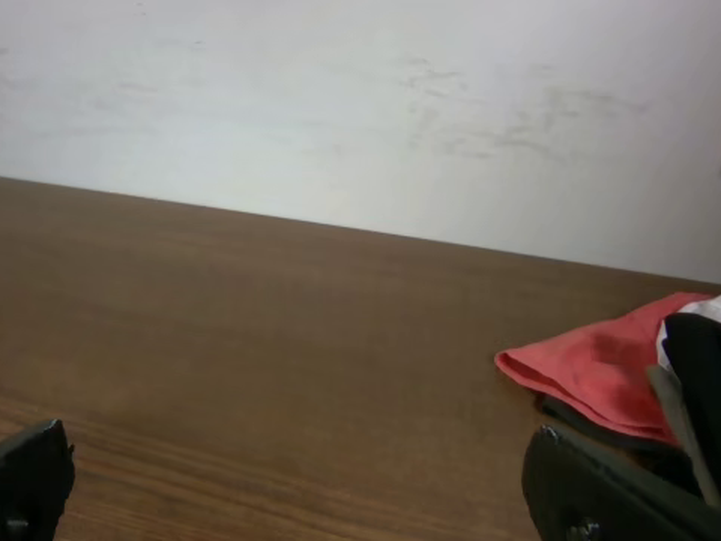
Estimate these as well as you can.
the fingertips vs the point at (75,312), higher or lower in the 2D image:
lower
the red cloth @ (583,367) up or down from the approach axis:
down
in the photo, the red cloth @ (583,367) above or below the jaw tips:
above
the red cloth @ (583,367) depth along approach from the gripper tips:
10.0in
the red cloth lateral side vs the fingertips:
right
